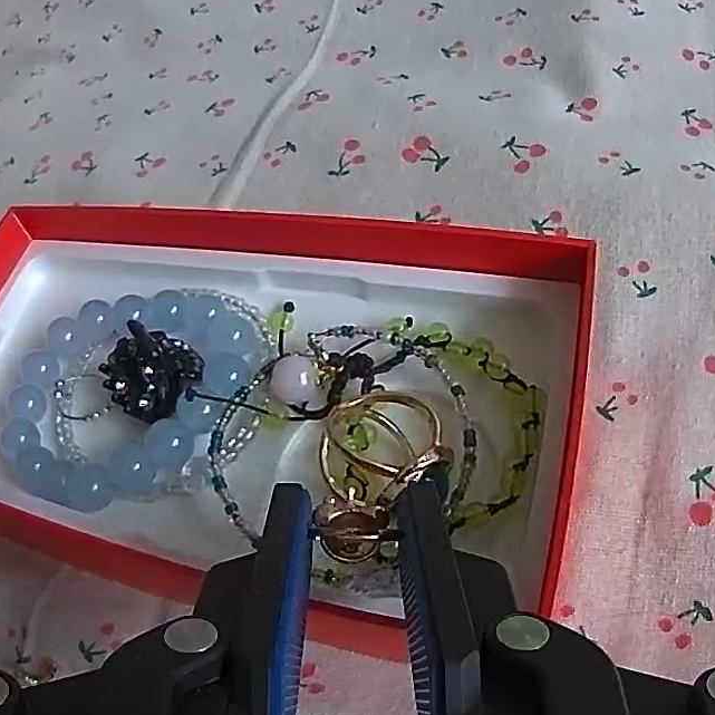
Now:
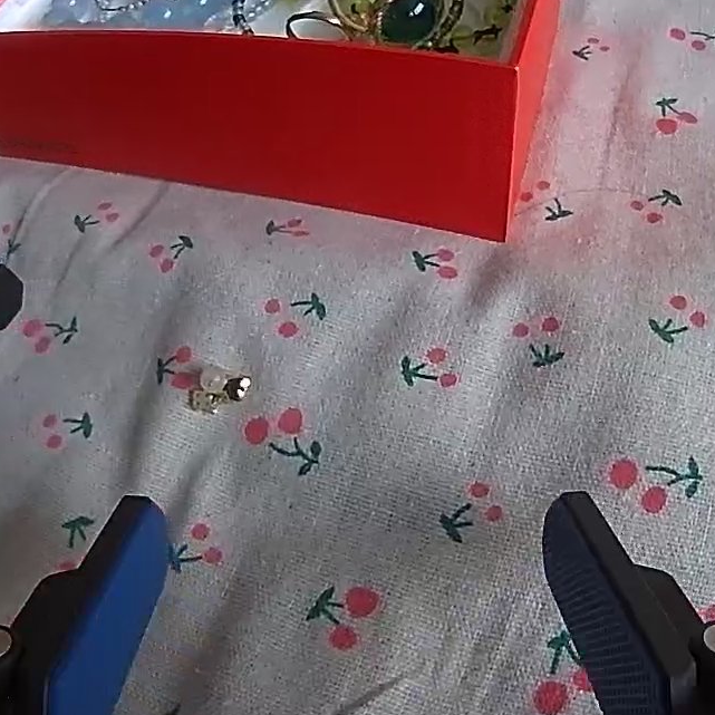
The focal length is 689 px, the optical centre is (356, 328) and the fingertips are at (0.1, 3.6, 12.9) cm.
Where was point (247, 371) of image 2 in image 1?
out of view
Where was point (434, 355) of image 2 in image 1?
out of view
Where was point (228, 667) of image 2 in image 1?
out of view
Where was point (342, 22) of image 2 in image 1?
[337, 486]
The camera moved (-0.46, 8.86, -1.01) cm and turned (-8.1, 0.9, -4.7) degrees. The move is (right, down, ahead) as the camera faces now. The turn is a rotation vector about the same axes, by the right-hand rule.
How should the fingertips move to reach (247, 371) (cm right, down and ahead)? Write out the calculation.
Same point in image 1: out of view, so can't triangulate
Estimated depth ~ 15.5 cm
Right of the camera = (x - centre x) * depth / focal length = (247 - 356) * 15.5 / 689 = -2.5 cm
Down from the camera = (y - centre y) * depth / focal length = (371 - 328) * 15.5 / 689 = 1.0 cm
Offset = (right, down, depth) - fingertips = (-2.5, 1.0, 15.5) - (0.1, 3.6, 12.9) = (-2.6, -2.6, 2.6) cm
Is that point where the fingertips would close? no
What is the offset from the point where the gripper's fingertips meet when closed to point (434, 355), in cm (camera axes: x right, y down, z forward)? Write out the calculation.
Same point in image 1: out of view, so can't triangulate
Estimated depth ~ 14.9 cm
Right of the camera = (x - centre x) * depth / focal length = (434 - 356) * 14.9 / 689 = 1.7 cm
Down from the camera = (y - centre y) * depth / focal length = (355 - 328) * 14.9 / 689 = 0.6 cm
Offset = (right, down, depth) - fingertips = (1.7, 0.6, 14.9) - (0.1, 3.6, 12.9) = (1.6, -3.0, 2.0) cm
Is that point where the fingertips would close? no
